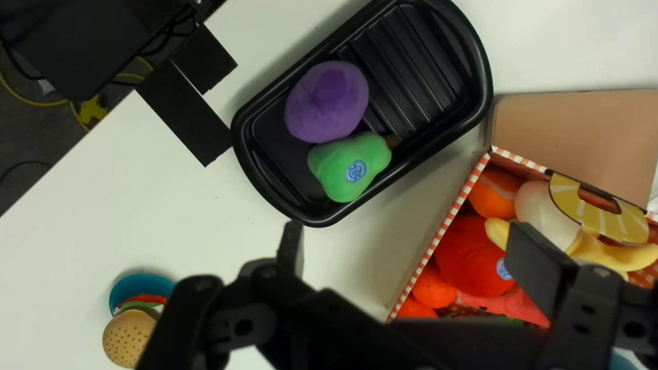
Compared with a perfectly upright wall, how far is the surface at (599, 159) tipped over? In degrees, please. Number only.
88
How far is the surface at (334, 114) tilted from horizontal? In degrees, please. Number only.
29
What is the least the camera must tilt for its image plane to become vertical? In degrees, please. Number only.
72
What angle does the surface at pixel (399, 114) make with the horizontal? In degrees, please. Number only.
2
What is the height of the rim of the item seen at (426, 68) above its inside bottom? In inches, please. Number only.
1.1
